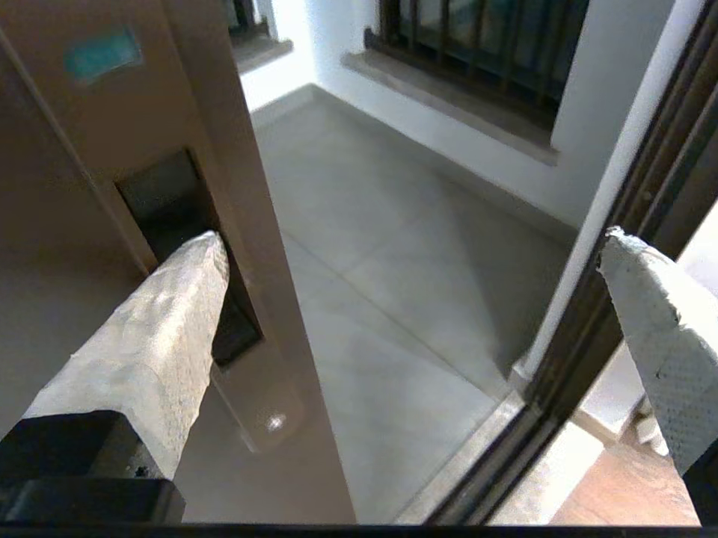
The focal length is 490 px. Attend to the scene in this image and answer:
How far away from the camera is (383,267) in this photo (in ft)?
5.082

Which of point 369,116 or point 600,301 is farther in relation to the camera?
point 369,116

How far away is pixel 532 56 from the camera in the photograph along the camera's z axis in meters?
1.385

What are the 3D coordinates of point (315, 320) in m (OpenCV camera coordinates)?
(-0.128, 0.152, 1.440)

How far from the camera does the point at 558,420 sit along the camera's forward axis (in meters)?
1.145

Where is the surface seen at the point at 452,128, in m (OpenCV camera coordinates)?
(0.313, -0.472, 1.621)

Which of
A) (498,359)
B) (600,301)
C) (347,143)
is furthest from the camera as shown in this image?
(347,143)

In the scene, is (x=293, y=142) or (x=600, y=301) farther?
(x=293, y=142)

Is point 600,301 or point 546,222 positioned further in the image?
point 546,222

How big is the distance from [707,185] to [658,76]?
0.472 feet

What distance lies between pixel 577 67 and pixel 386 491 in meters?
1.130

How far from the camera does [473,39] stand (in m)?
1.474

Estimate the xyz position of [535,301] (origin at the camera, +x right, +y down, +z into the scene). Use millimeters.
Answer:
(531, 98, 1442)

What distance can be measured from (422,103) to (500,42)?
0.318m

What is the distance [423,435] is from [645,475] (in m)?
0.509

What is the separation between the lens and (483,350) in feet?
4.459

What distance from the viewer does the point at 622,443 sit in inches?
43.22

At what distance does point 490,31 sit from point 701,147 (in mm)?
1086

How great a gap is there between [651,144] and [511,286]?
3.009 feet

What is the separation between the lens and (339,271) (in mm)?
1544

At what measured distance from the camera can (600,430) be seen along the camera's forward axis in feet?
3.537

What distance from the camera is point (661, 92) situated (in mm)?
576

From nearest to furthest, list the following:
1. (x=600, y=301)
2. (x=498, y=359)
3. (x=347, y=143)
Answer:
(x=600, y=301) < (x=498, y=359) < (x=347, y=143)
